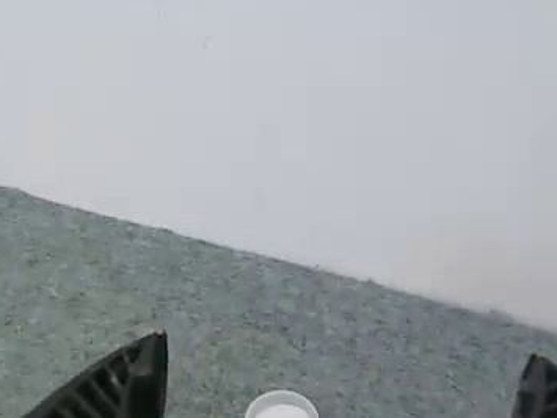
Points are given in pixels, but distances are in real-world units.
The distance from pixel (x=173, y=173) to pixel (x=462, y=157) is 203 mm.
Pixel (x=3, y=117) has a depth from the camera of 522 mm.
Between pixel (x=462, y=157) and pixel (x=173, y=173), the one more in the foreground is pixel (x=462, y=157).
Pixel (x=308, y=363) is at a depth of 443 mm.
